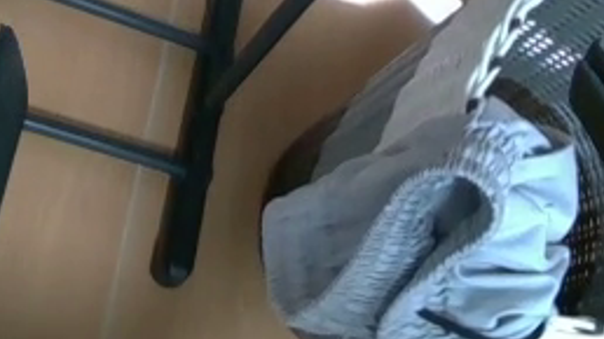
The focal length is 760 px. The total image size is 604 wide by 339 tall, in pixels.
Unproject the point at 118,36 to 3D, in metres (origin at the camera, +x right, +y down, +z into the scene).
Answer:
(-0.193, -0.141, 0.784)

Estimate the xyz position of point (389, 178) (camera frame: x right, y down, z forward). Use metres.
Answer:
(0.046, 0.004, 0.409)

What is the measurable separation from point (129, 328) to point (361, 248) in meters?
0.403

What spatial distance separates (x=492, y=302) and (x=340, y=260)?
0.267ft

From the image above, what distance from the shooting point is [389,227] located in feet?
1.250

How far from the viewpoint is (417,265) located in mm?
396

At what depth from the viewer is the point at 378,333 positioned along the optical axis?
1.338 ft

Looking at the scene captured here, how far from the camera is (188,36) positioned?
0.824m

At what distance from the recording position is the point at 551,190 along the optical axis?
407 millimetres

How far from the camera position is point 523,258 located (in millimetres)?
398

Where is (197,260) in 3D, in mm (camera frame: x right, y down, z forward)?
(-106, 91, 779)

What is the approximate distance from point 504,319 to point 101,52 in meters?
0.517

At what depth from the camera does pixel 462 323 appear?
40.6cm

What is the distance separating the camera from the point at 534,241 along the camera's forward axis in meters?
0.400

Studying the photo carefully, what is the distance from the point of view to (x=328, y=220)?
0.443 m

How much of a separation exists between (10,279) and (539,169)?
49.7 cm
